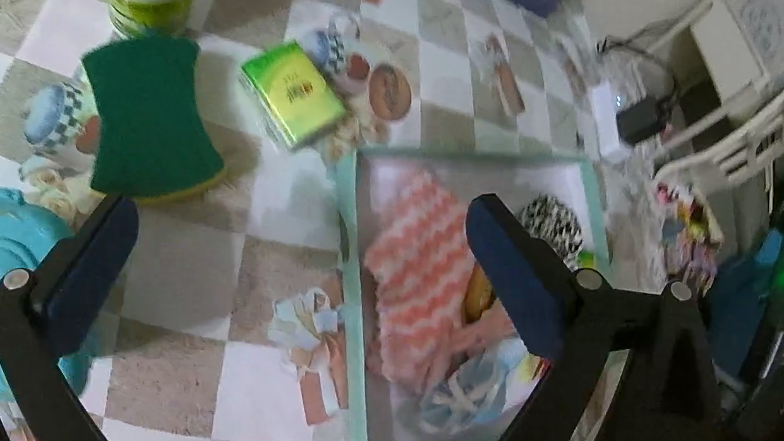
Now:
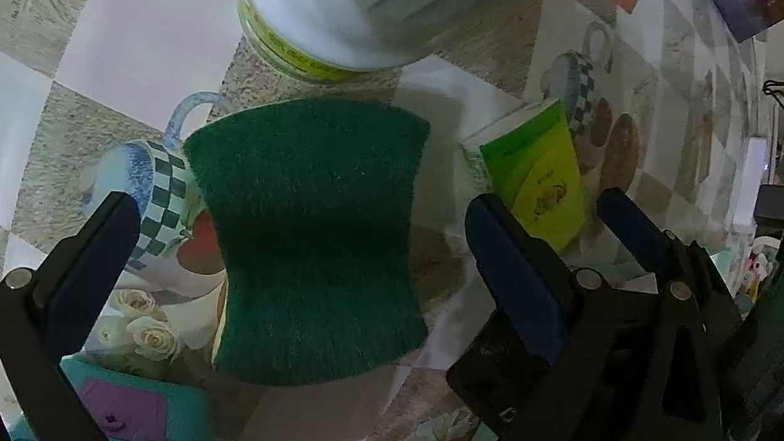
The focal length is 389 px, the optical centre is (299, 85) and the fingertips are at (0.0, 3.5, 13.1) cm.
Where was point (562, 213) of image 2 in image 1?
[313, 101]
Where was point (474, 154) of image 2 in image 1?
[241, 73]
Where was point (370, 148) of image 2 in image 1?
[169, 56]
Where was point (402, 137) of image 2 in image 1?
[186, 50]
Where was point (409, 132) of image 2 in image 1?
[189, 49]
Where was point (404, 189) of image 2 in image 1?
[190, 75]
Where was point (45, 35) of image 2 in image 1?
[10, 36]
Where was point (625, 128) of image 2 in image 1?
[387, 71]
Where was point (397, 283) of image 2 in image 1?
[194, 126]
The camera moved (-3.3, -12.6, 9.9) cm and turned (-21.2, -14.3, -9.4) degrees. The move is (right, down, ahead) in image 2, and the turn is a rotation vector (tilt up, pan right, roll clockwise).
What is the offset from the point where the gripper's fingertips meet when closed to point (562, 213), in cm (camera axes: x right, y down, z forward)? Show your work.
Match in image 1: (313, 101)
Lens distortion: too large to triangulate
Depth by eye ≈ 12.8 cm
Right of the camera ≈ 10.9 cm
Down from the camera ≈ 5.3 cm
Offset = (right, down, depth) − fingertips = (10.9, 5.3, 12.8) − (0.0, 3.5, 13.1) = (10.9, 1.8, -0.3) cm
Would closing now pinch that exact spot? no
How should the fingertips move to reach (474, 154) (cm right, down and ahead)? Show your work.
Match in image 1: (241, 73)
Lens distortion: large, but it mostly cancels out here
With the camera's turn undone = (241, 73) rotated by (21.2, 14.3, 9.4) degrees = (354, -82)
Parallax in y = -82 − 154 = -236 px
Pixels from centre = -82 − 85 = -167 px
Depth = (focal length × move down − pixels from centre × move ahead) / parallax = (389 × (-12.6) − (-167) × 9.9) / (-236) = (-4901.4 − (-1653.3)) / (-236) = -3248.1 / (-236) = 13.8 cm
Right of the camera ≈ 6.8 cm
Down from the camera ≈ 2.7 cm
Offset = (right, down, depth) − fingertips = (6.8, 2.7, 13.8) − (0.0, 3.5, 13.1) = (6.8, -0.8, 0.7) cm
Would closing now pinch that exact spot? no
